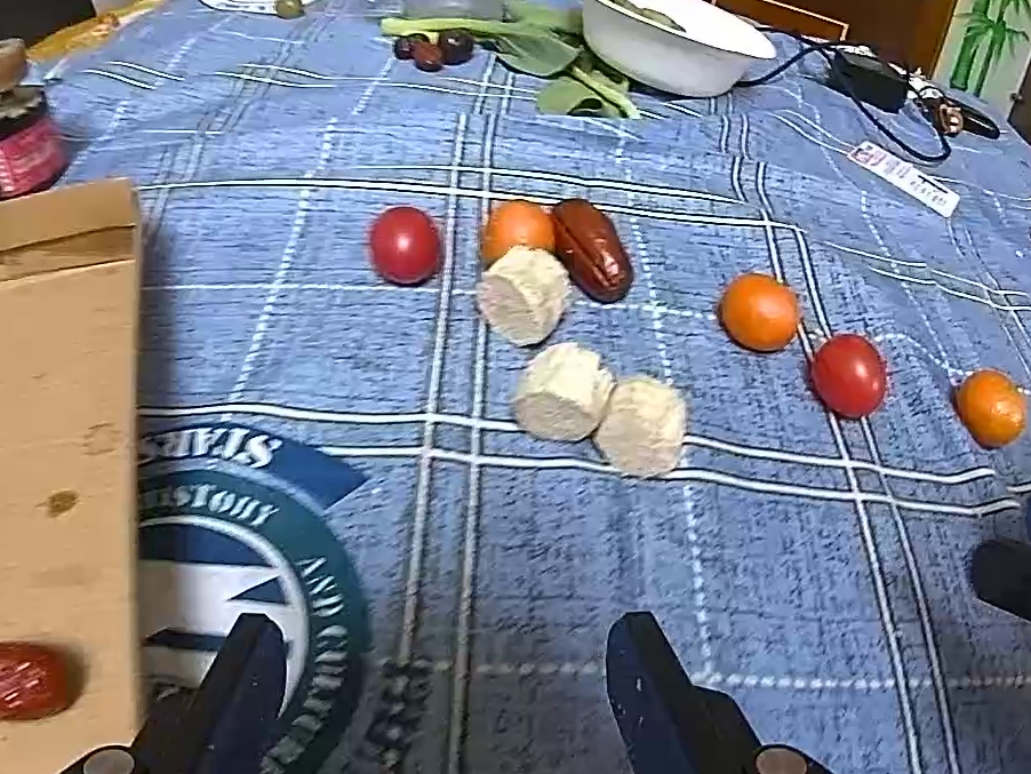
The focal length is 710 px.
> I'd like to know the width of the pale round slice near (x=565, y=390).
(A) 6 centimeters
(B) 3 centimeters
(B)
> For the pale round slice near (x=565, y=390) and the white bowl near (x=710, y=49), which is farther from the camera?
(A) the white bowl
(B) the pale round slice
(A)
